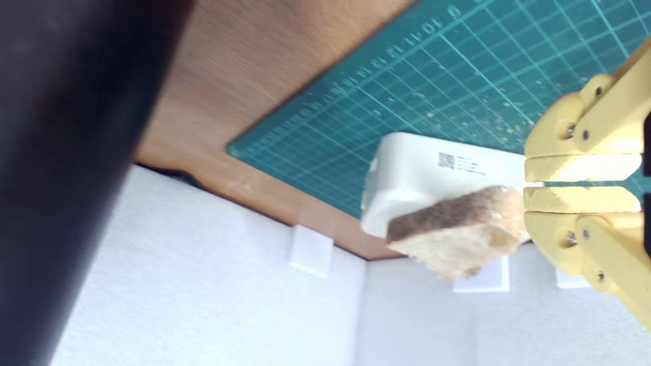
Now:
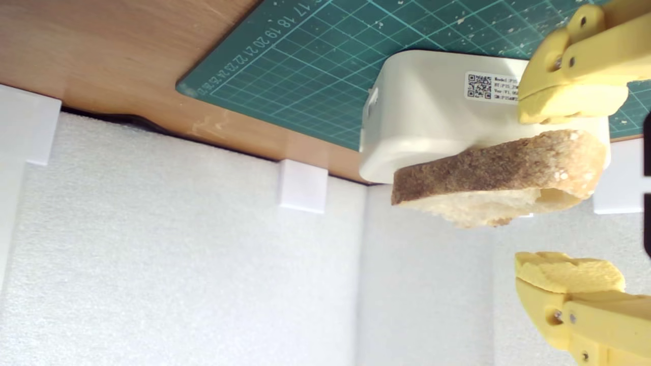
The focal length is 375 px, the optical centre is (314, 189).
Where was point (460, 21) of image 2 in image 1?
[430, 115]
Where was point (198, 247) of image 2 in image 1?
[215, 290]
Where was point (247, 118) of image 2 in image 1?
[274, 180]
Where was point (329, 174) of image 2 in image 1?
[335, 243]
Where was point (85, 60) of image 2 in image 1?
[164, 124]
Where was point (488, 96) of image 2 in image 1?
[452, 168]
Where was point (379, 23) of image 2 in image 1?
[377, 112]
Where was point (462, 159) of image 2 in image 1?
[433, 208]
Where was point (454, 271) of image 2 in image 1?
[444, 338]
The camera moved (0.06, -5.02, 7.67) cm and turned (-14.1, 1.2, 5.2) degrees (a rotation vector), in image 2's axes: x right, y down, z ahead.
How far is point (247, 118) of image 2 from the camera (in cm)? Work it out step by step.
Match in image 1: (274, 180)
Lens distortion: small
Without the rotation = (274, 180) rotated by (14.1, -1.2, -5.2) degrees = (259, 89)
Shift in y = 89 − 118 = -29 px
Pixels from centre = 89 − 189 = -100 px
Depth = (focal length × move down − pixels from centre × move ahead) ÷ shift = (375 × (-5.02) − (-100) × 7.67) ÷ (-29) = (-1882.5 − (-767)) ÷ (-29) = -1115.5 ÷ (-29) = 38.5 cm
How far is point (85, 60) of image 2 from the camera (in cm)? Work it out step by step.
Match in image 1: (164, 124)
Lens distortion: small
Without the rotation = (164, 124) rotated by (14.1, -1.2, -5.2) degrees = (133, 38)
Shift in x = 133 − 85 = 48 px
Pixels from centre = 133 − 314 = -181 px
Depth = (focal length × move right − pixels from centre × move ahead) ÷ shift = (375 × 0.06 − (-181) × 7.67) ÷ 48 = (22.5 − (-1388.27)) ÷ 48 = 1410.77 ÷ 48 = 29.4 cm
